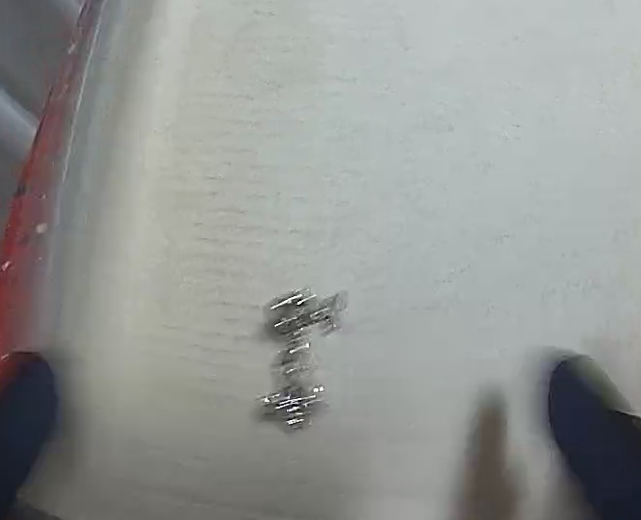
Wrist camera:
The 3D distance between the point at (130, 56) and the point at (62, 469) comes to 10.3 centimetres.
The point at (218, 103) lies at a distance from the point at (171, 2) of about 3.5 centimetres.
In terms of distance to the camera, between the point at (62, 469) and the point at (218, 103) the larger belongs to the point at (218, 103).
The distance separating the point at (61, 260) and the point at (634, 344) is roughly 13.7 centimetres.
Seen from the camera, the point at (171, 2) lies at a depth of 15.0 centimetres.
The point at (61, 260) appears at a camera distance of 12.5 centimetres.
